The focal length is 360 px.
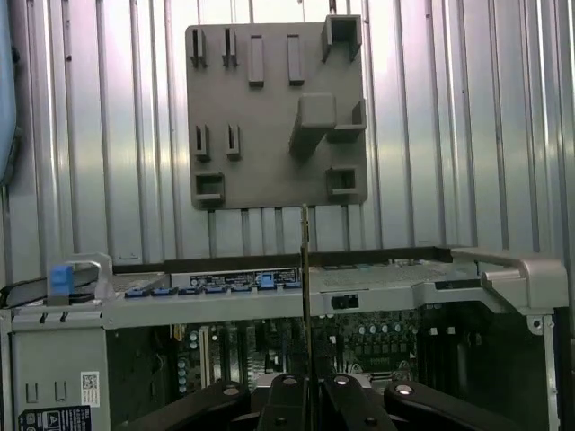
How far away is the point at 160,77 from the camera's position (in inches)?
16.55

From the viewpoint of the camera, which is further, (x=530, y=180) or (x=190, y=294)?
(x=530, y=180)

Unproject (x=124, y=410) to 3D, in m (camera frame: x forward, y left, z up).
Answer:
(0.276, 0.128, -0.150)

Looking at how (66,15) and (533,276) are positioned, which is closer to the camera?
(533,276)

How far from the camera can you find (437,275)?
11.91 inches

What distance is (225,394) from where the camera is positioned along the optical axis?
0.347 ft

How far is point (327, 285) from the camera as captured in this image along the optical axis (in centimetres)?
28.5

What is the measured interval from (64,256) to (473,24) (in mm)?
571

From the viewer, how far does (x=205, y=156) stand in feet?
1.313

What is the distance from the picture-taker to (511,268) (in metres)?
0.274

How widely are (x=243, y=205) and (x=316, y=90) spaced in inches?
6.36

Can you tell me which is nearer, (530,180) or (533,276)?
(533,276)

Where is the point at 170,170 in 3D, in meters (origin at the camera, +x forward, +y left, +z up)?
(0.419, 0.138, 0.059)

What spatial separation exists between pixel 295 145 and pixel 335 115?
10.8 centimetres

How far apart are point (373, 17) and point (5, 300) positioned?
0.469 meters

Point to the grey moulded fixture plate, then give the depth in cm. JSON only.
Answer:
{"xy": [269, 179], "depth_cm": 41.8}

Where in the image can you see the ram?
(305, 269)

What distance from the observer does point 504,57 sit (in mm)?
438

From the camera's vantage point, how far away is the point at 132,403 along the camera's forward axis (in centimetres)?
29.2
